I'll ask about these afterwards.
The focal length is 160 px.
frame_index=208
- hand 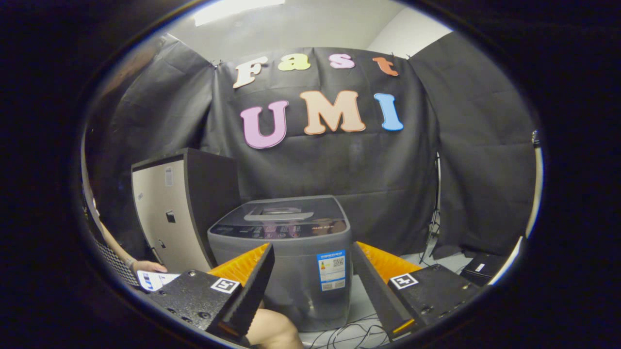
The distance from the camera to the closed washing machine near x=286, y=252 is 31.1cm.
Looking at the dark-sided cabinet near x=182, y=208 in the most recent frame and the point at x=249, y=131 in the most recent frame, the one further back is the point at x=249, y=131 in the most recent frame.
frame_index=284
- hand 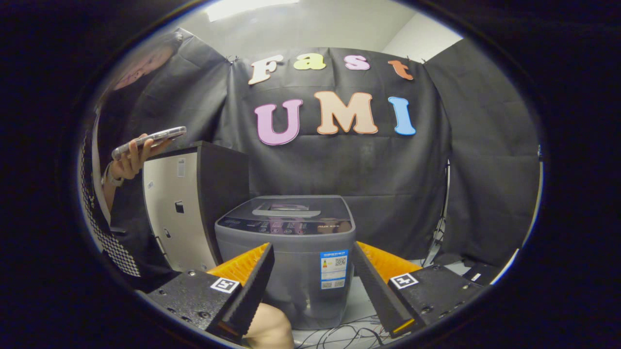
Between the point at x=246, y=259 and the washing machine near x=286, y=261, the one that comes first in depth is the point at x=246, y=259.
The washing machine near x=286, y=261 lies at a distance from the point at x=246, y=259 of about 26.1cm.
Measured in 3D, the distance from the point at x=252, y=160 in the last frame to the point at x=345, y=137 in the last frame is 54.8cm.
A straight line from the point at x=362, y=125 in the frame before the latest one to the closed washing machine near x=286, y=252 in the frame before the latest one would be 76.9cm long.
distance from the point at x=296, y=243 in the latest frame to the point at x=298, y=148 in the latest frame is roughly 62.0cm
